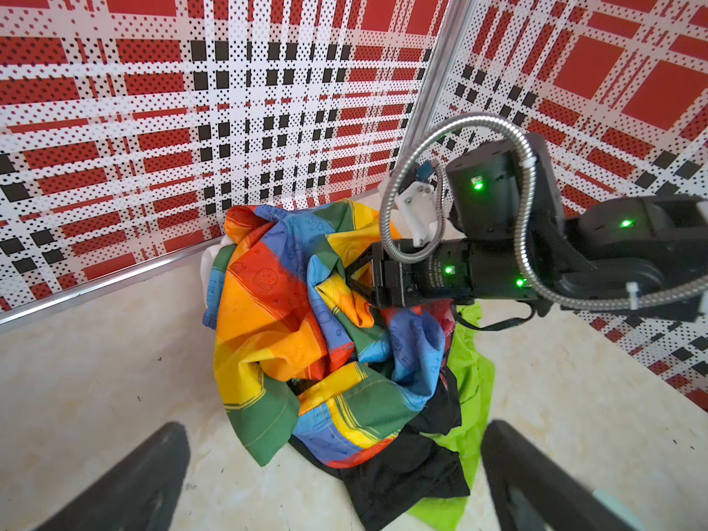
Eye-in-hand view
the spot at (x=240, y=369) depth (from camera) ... 9.9 inches
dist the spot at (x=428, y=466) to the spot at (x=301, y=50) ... 22.0 inches
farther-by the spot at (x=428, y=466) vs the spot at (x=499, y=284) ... 3.8 inches
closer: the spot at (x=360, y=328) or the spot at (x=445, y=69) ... the spot at (x=360, y=328)
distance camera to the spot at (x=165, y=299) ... 16.9 inches
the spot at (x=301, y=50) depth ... 18.2 inches
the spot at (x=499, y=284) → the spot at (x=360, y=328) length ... 5.4 inches
